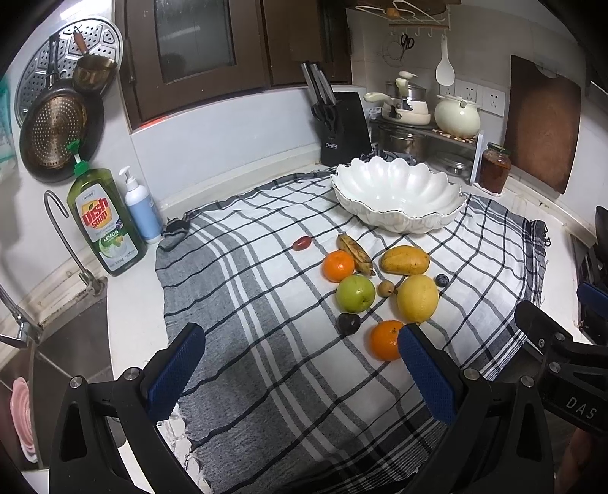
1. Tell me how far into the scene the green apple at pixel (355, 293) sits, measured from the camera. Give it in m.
0.271
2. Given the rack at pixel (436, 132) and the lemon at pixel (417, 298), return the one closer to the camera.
lemon
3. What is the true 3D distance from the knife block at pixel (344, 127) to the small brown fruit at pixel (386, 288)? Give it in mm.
486
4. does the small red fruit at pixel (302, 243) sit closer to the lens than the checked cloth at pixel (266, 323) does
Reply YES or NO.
NO
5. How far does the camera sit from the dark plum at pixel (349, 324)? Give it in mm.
262
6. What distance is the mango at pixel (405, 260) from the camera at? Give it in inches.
12.4
